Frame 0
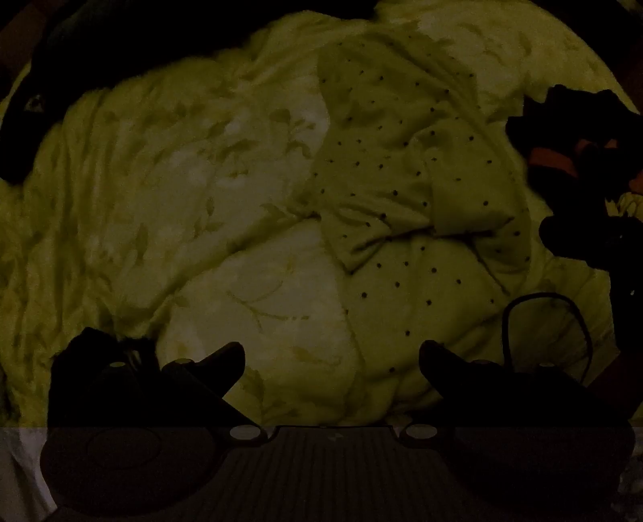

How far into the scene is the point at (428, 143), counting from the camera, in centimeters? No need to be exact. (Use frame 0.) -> 23 cm.
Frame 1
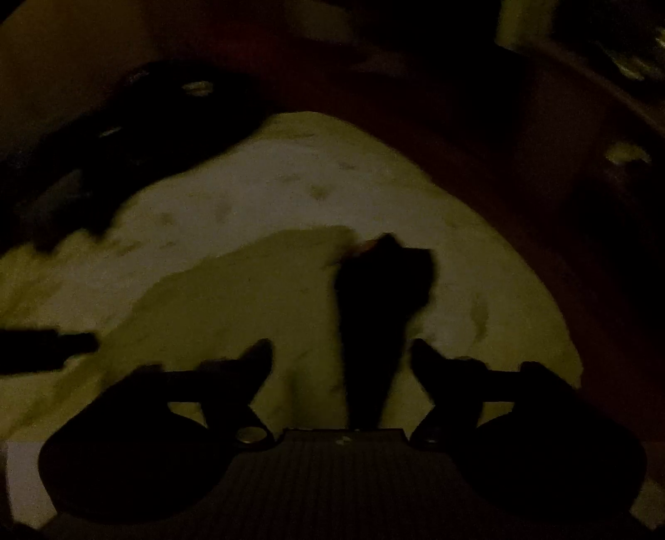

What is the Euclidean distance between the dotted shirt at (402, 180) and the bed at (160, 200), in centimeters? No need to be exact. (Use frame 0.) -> 27 cm.
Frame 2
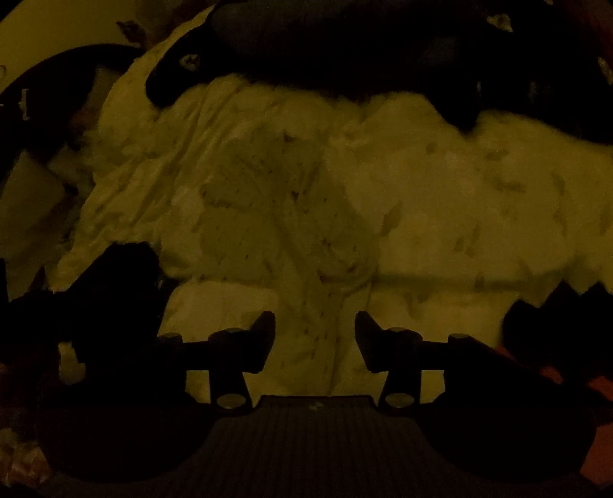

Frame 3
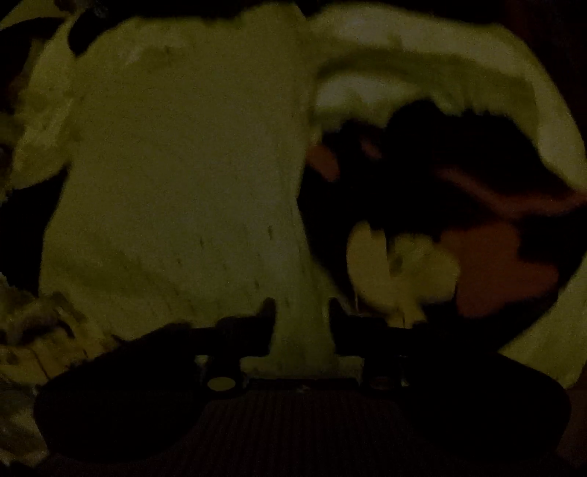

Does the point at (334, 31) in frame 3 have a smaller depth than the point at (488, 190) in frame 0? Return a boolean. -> False
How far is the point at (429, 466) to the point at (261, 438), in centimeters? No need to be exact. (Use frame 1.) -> 4 cm.
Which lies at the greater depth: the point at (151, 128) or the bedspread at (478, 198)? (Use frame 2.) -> The point at (151, 128).
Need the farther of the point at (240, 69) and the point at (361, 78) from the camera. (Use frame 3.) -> The point at (240, 69).
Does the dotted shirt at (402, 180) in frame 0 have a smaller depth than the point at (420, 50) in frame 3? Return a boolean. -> True
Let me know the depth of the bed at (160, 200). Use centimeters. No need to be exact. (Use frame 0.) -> 31 cm.
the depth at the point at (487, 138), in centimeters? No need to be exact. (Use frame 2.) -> 31 cm.
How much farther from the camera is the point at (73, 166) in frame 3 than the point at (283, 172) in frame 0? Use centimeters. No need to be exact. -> 12 cm.
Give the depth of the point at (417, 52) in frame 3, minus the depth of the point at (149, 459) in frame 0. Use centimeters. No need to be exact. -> 25 cm.
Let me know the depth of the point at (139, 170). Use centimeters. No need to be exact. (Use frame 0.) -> 32 cm.
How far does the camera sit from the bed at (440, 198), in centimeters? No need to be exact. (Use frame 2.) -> 32 cm.
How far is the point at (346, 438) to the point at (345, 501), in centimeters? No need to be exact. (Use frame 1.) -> 2 cm.
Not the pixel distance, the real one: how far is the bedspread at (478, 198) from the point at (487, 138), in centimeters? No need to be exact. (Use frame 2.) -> 10 cm.
